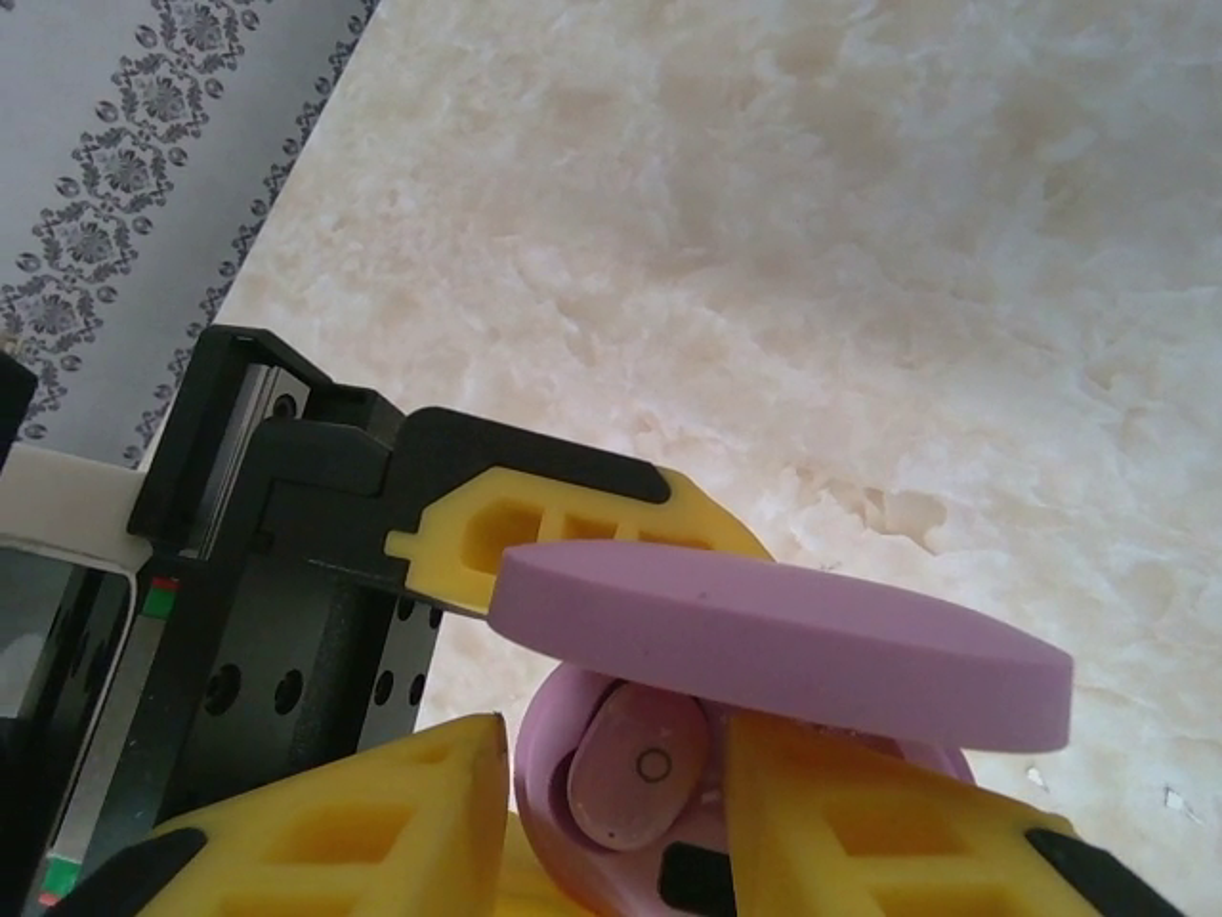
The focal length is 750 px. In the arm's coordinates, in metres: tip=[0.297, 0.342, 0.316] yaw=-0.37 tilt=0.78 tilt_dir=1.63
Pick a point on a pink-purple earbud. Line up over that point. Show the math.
Pink-purple earbud: at (640, 770)
Spot straight below the gripper: (619, 749)
Offset right in the image: about 0.002 m
Offset up in the image: about -0.002 m
Image right, in the arm's axes = (cos(yaw), sin(yaw)) = (cos(-0.37), sin(-0.37)) = (0.932, -0.362)
Image up, in the arm's axes = (-sin(yaw), cos(yaw)) = (0.362, 0.932)
Move = offset right * image right + offset up * image up = 0.002 * (0.932, -0.362) + (-0.002) * (0.362, 0.932) = (0.001, -0.003) m
New position = tip + move = (0.297, 0.342) + (0.001, -0.003) = (0.298, 0.339) m
Distance to move = sqrt(0.001^2 + (-0.003)^2) = 0.003 m
Lined up to begin with (within 0.02 m)? 0.003 < 0.02, so yes
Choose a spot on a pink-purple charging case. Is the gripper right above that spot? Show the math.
Pink-purple charging case: at (543, 757)
Spot straight below the gripper: (619, 749)
Offset right in the image: about -0.012 m
Offset up in the image: about -0.002 m
Image right, in the arm's axes = (cos(yaw), sin(yaw)) = (cos(-0.37), sin(-0.37)) = (0.932, -0.362)
Image up, in the arm's axes = (-sin(yaw), cos(yaw)) = (0.362, 0.932)
Move = offset right * image right + offset up * image up = -0.012 * (0.932, -0.362) + (-0.002) * (0.362, 0.932) = (-0.012, 0.002) m
New position = tip + move = (0.297, 0.342) + (-0.012, 0.002) = (0.285, 0.344) m
Distance to move = sqrt((-0.012)^2 + 0.002^2) = 0.012 m
Lined up (within 0.02 m)? 0.012 < 0.02, so yes
